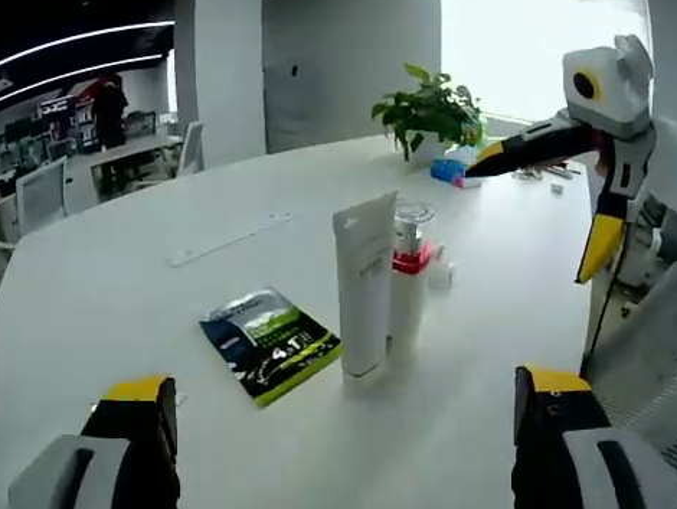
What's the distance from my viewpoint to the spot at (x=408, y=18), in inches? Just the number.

81.5

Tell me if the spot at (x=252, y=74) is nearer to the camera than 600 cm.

yes

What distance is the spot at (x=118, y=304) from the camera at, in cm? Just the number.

37.7

